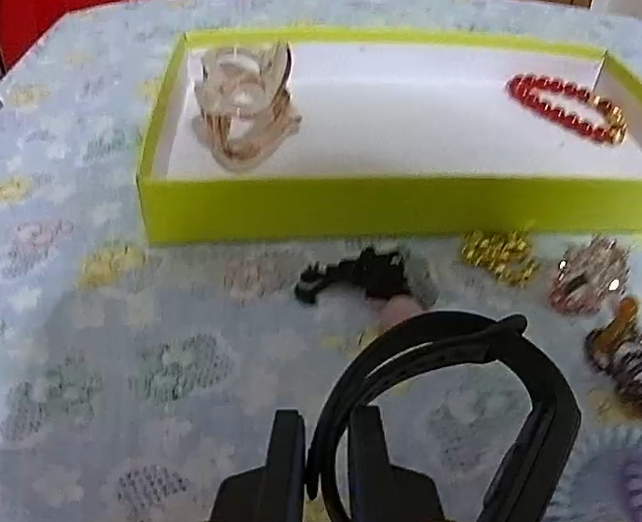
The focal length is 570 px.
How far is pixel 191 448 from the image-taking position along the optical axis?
16.6 centimetres

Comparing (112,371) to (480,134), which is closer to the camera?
(112,371)

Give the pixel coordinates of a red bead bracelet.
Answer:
(570, 107)

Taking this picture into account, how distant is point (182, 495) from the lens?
0.507 ft

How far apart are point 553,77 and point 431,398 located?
0.852 ft

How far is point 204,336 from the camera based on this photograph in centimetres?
19.7

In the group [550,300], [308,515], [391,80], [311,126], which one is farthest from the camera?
[391,80]

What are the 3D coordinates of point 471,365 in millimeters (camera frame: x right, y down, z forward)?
(52, 36, 190)

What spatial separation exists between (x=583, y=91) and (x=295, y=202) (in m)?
0.231

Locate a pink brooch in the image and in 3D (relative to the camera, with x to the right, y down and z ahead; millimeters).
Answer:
[589,275], at (113, 6, 222)

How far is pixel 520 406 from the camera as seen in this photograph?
179mm

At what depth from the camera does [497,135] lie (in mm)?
299

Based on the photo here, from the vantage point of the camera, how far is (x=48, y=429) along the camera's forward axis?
16.6 centimetres

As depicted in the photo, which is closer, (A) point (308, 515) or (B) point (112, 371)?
(A) point (308, 515)

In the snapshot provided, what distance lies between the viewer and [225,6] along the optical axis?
1.431 ft

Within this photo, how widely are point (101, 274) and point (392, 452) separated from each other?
0.131m

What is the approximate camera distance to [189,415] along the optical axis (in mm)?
174

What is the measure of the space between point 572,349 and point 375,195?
0.312 ft

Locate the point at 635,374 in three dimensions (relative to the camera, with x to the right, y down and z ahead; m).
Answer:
(0.115, 0.041, 0.184)

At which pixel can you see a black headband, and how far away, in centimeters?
(458,382), 18.6 centimeters

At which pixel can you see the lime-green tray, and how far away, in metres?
[426, 205], 0.225 metres
